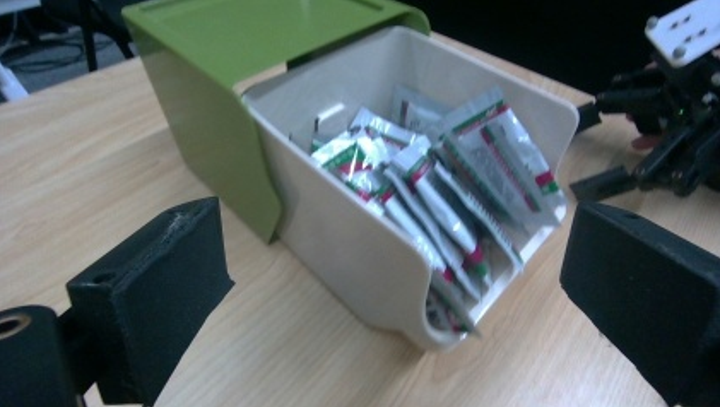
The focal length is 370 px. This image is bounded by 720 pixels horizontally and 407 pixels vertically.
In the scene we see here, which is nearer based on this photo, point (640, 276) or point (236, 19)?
point (640, 276)

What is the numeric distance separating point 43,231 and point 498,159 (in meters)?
0.320

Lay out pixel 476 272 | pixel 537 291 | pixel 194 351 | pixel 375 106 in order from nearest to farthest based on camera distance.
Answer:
pixel 476 272
pixel 194 351
pixel 537 291
pixel 375 106

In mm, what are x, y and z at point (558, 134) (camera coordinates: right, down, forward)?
(114, -40, 212)

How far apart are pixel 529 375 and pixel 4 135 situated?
470mm

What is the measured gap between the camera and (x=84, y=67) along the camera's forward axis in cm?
151.7

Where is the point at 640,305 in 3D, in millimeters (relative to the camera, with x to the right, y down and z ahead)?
(54, 20, 71)

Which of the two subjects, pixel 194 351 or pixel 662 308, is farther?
pixel 194 351

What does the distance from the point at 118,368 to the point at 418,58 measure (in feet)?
0.791

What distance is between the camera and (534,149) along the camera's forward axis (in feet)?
0.712

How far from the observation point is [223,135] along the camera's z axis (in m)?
0.208

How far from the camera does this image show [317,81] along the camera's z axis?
0.224 meters

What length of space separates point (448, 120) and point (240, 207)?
0.155 metres

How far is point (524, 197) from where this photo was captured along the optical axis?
21.4cm

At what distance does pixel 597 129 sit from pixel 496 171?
0.231 meters

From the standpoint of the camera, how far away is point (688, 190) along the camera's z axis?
0.248 meters

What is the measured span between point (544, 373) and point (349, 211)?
159 millimetres

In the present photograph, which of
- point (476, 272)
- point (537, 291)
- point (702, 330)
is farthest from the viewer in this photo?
point (537, 291)

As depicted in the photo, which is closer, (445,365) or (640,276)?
(640,276)

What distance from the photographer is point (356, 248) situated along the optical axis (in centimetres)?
17.6

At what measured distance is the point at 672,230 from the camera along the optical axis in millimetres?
290

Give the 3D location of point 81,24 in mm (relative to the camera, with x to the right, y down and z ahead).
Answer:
(-657, -421, 867)

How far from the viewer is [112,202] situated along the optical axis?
0.289 metres
